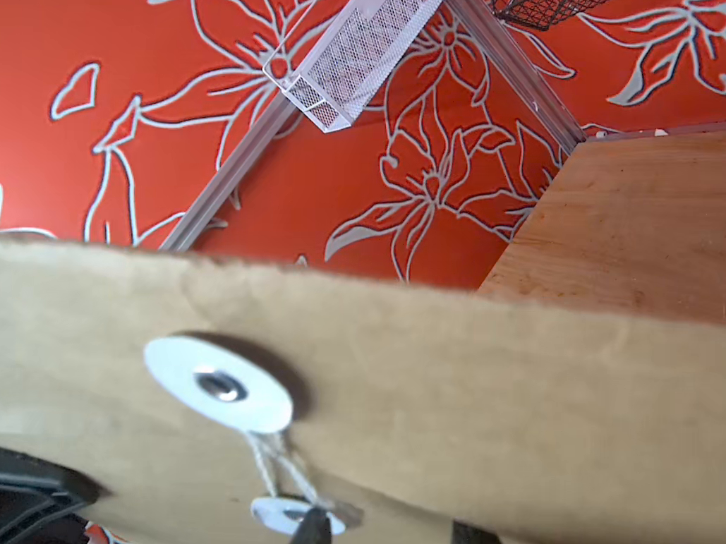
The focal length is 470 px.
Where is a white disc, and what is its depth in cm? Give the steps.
Pixel: (229, 389)
Opposite edges: (145, 347), (291, 420)
Apparent size = √((291 - 145)² + (420 - 347)²) = 163 px
True size ≈ 2.5 cm
Depth = focal length · true size / apparent size = 470 · 2.5 / 163 = 7.2 cm
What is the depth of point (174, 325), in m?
0.070
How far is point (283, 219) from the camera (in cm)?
73.0
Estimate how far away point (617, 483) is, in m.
0.069
